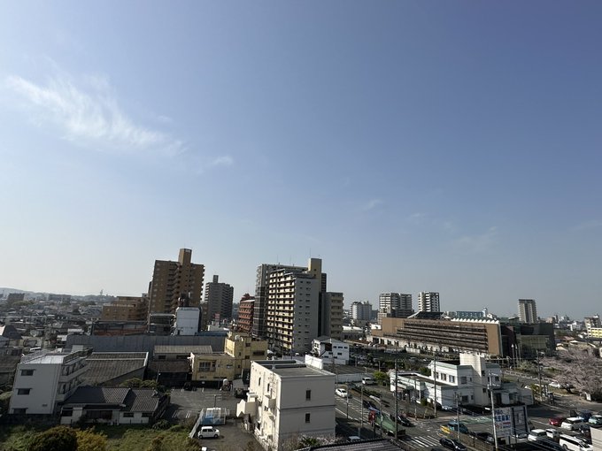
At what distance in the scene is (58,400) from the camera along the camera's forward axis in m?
39.0

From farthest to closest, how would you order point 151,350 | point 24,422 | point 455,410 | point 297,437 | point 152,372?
point 151,350 → point 152,372 → point 455,410 → point 24,422 → point 297,437

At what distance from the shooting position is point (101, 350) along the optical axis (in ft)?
236

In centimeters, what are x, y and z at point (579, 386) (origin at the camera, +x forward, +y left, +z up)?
(5759, -4452, -2569)

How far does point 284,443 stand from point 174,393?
94.7 feet

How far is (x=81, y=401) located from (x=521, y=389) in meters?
56.0

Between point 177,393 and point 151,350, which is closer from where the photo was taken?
point 177,393

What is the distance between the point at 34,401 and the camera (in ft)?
125

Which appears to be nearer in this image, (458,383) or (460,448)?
(460,448)

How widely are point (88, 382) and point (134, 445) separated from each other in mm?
23893

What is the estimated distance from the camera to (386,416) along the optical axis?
37.5 m

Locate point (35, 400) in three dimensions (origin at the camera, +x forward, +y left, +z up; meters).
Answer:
(38.22, 28.13, -18.55)

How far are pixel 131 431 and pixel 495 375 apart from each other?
154 ft

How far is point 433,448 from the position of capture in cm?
3247

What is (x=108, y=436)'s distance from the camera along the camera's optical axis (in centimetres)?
3375

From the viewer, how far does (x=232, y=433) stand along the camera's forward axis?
35.4m

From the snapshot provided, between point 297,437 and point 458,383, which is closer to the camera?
point 297,437

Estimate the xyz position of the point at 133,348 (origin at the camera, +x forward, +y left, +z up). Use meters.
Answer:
(72.62, 33.83, -24.90)

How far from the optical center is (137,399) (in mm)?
39281

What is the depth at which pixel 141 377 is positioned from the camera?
179 feet

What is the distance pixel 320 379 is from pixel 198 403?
883 inches

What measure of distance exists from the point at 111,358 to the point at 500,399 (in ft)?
193

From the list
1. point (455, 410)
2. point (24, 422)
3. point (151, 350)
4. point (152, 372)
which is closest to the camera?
point (24, 422)
